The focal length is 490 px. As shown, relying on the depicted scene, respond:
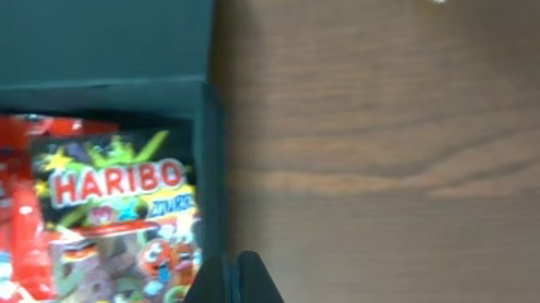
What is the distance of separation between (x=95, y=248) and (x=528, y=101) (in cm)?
33.2

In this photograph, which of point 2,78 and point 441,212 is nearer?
point 2,78

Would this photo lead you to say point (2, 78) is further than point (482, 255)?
No

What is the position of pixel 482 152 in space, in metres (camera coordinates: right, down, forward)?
(0.155, 0.000, 0.374)

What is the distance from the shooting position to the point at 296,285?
36.8 centimetres

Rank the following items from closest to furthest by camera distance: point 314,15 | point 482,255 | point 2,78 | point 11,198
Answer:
point 2,78 → point 11,198 → point 482,255 → point 314,15

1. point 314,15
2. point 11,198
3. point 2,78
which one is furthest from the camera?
point 314,15

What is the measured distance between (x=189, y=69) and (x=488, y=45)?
23.5cm

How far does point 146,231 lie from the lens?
0.34m

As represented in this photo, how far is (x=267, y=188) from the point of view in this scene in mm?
377

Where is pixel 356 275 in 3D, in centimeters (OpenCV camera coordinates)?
(6.1, 8.9, 36.7)

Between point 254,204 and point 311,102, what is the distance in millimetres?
90

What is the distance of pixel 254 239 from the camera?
0.37m

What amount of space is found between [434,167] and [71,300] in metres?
0.27

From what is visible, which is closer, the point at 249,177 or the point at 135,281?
the point at 135,281

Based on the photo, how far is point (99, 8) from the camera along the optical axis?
13.55 inches

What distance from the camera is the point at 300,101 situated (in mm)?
384

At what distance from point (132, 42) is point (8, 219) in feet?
0.52

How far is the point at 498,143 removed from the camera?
0.38 metres

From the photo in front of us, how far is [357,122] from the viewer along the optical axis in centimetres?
38.0

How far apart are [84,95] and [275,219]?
0.17 meters

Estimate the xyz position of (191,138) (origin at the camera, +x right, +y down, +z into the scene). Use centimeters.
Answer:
(-6.0, -1.0, 36.7)

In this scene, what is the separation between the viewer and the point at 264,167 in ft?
1.24
